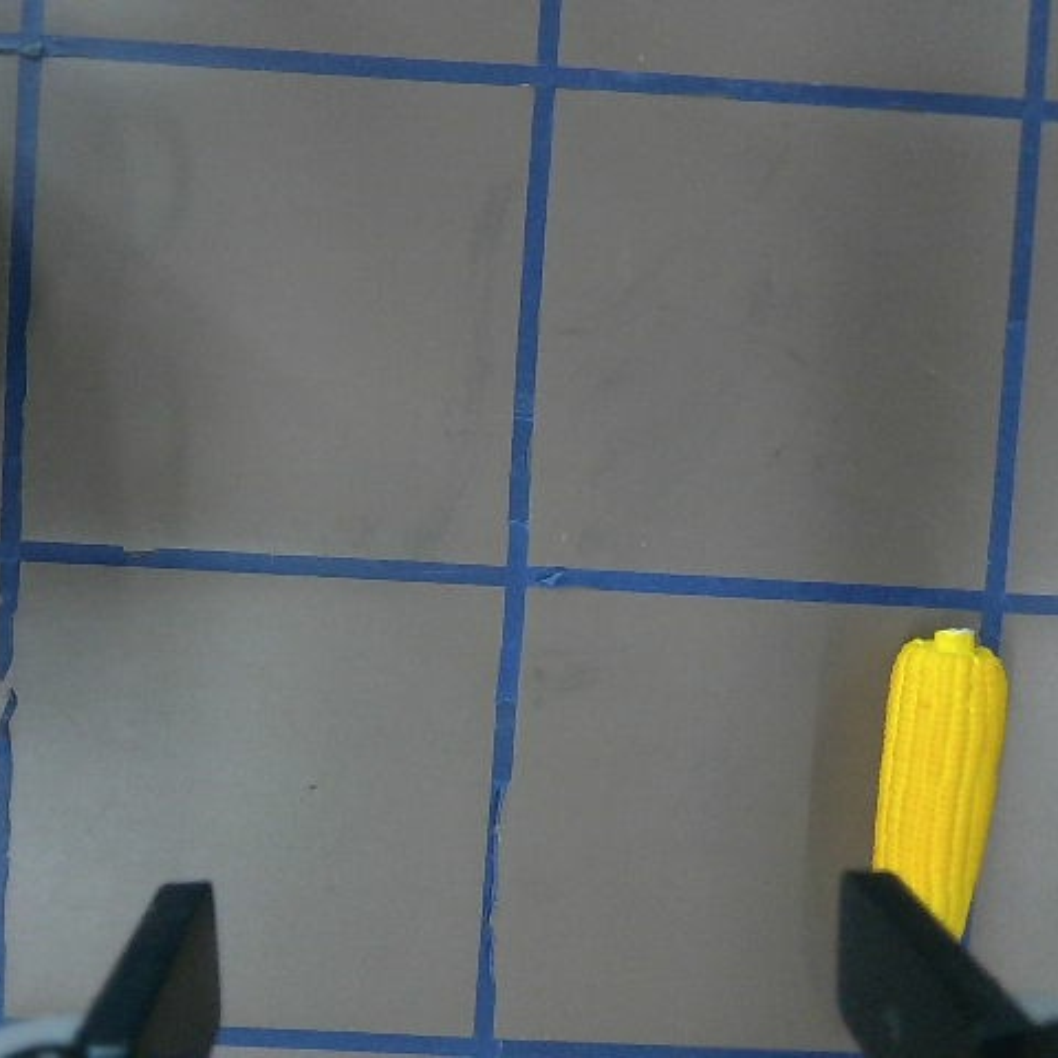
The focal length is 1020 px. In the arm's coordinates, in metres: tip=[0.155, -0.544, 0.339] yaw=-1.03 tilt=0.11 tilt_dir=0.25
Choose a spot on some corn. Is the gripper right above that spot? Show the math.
Corn: pixel (940, 772)
Going straight down, the gripper lands at: (456, 651)
Error right in the image ≈ 0.218 m
Error up in the image ≈ -0.056 m
Image right, in the arm's axes = (cos(yaw), sin(yaw)) = (cos(-1.03), sin(-1.03)) = (0.515, -0.857)
Image up, in the arm's axes = (-sin(yaw), cos(yaw)) = (0.857, 0.515)
Move = error right × image right + error up × image up = 0.218 × (0.515, -0.857) + (-0.056) × (0.857, 0.515) = (0.064, -0.216) m
New position = tip + move = (0.155, -0.544) + (0.064, -0.216) = (0.219, -0.760) m
Distance to move = √(0.064² + (-0.216)²) = 0.225 m
Lined up (within 0.02 m)? 0.225 ≥ 0.02, so no
